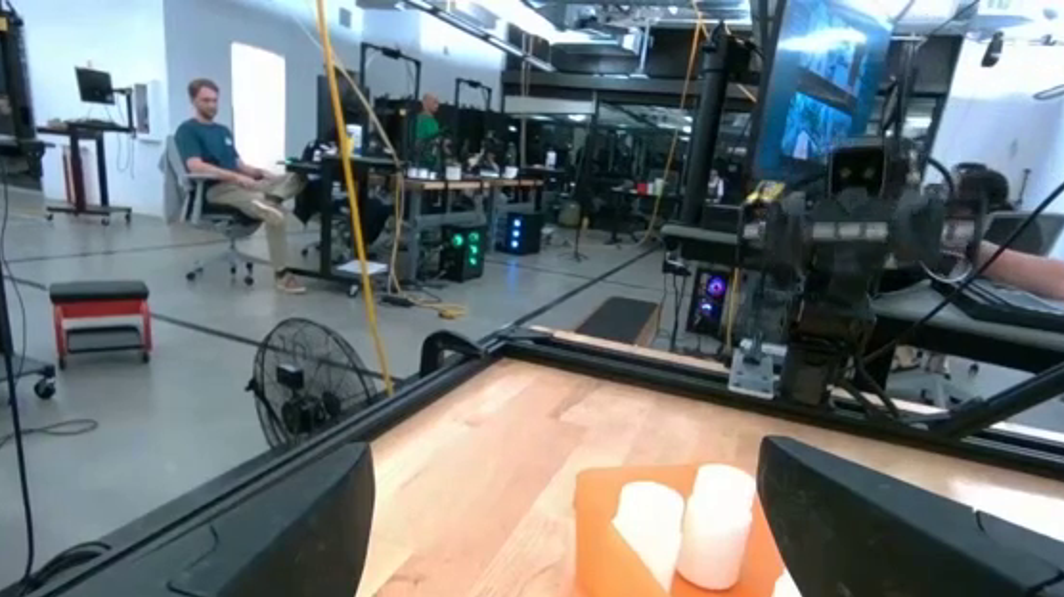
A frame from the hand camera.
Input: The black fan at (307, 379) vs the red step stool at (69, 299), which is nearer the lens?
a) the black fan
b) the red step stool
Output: a) the black fan
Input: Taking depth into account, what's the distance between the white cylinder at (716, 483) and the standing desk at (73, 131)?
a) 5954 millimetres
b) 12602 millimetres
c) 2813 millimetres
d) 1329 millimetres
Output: a) 5954 millimetres
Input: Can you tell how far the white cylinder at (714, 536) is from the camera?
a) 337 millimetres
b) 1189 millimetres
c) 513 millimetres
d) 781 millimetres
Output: a) 337 millimetres
